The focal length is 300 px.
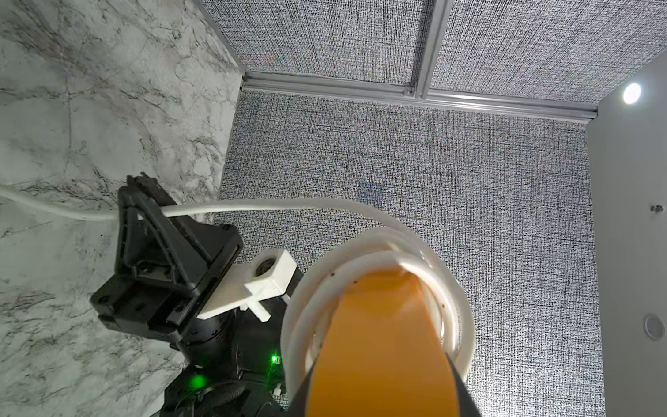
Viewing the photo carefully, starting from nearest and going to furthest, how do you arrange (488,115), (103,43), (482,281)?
1. (103,43)
2. (482,281)
3. (488,115)

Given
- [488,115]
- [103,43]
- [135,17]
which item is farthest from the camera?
[488,115]

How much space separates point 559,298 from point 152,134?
901 mm

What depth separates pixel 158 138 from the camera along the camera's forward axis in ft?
1.767

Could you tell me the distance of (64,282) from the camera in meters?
0.423

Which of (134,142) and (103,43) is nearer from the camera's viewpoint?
(103,43)

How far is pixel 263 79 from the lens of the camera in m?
0.808

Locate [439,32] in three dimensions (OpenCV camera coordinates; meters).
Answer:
(0.210, -0.322, 0.545)

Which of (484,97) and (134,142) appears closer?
(134,142)

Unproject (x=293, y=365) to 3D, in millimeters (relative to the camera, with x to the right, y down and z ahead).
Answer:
(-13, 50, 106)

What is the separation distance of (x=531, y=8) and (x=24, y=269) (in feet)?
2.606

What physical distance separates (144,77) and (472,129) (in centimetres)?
70.6

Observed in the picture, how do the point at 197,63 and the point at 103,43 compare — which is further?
the point at 197,63

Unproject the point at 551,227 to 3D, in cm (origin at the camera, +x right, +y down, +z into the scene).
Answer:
(55.2, 4.5, 67.9)

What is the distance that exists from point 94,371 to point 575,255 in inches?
37.72

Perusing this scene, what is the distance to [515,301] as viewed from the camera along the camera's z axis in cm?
66.5

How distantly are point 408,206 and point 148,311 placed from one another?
60.0 centimetres

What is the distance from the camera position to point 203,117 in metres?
0.652

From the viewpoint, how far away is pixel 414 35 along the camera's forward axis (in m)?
0.586

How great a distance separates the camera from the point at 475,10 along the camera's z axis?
50.0 centimetres

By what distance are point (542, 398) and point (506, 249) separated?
320 mm

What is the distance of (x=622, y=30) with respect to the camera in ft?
1.546

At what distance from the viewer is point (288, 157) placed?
0.799 meters
